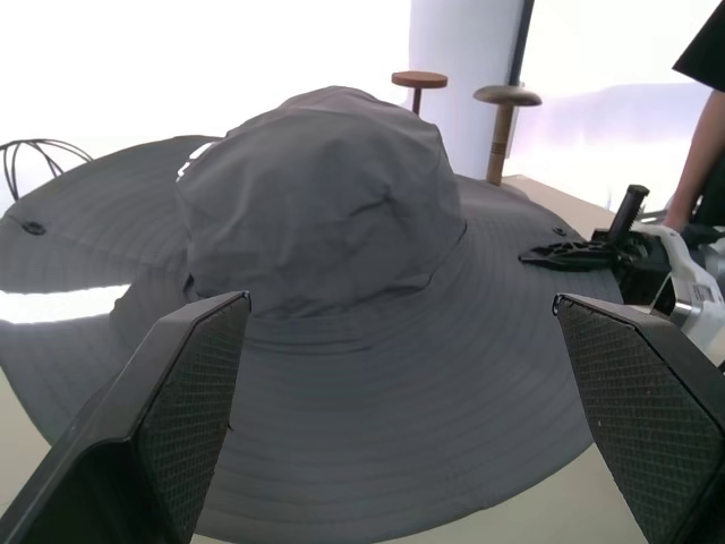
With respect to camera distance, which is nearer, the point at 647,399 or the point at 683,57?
the point at 647,399

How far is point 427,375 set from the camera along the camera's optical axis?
202mm

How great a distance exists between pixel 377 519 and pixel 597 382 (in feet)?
0.299

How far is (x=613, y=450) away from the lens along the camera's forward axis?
82mm

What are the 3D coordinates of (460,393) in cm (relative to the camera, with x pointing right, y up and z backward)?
(4.2, -5.2, -19.2)

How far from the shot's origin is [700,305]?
287 millimetres

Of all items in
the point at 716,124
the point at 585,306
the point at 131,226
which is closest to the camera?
the point at 585,306

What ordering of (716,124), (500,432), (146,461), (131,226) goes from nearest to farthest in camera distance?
(146,461)
(500,432)
(131,226)
(716,124)

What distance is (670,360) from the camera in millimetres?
69

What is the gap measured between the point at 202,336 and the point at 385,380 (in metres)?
0.133

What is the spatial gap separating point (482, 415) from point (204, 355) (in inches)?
5.31

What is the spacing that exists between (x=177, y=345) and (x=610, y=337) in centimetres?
7.7

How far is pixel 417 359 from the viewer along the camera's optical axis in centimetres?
21.0

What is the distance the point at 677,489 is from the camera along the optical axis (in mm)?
65

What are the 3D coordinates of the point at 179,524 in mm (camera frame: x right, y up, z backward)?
(-28, -38, -67)

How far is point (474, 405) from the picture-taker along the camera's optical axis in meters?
0.185

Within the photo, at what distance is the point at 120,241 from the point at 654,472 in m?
0.243

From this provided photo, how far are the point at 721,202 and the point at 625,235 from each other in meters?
0.826

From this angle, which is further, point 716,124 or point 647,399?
point 716,124

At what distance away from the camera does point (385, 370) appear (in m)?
0.204

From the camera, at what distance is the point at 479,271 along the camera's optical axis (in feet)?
0.902

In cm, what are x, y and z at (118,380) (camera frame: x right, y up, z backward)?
(-3.5, -1.5, -6.4)
